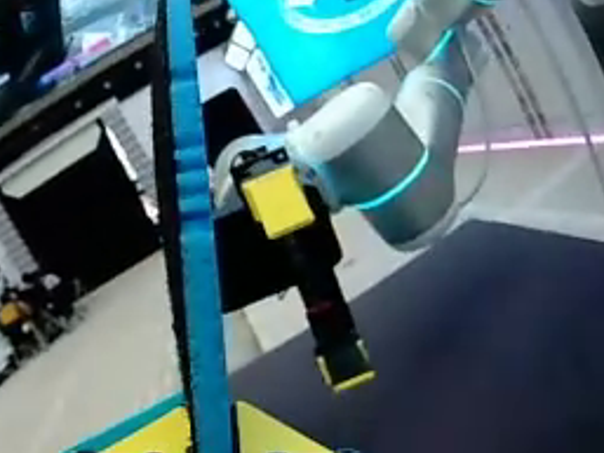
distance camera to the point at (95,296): 708 cm.
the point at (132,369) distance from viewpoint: 402 cm.
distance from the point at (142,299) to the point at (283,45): 513 cm.
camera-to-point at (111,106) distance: 643 cm.
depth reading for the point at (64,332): 644 cm.
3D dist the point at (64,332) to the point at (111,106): 332 cm.
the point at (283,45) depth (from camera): 155 cm.
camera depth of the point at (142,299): 604 cm.
